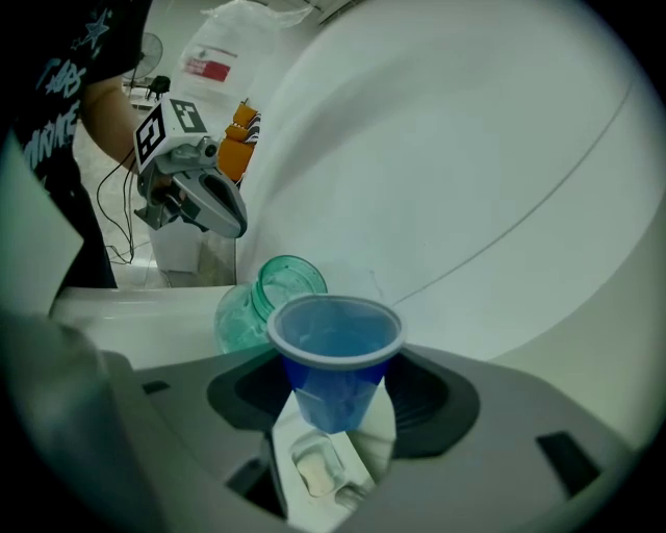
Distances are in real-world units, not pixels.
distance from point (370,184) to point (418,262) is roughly fourteen centimetres
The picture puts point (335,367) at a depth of six centimetres.
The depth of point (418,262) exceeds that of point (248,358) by eleven centimetres.
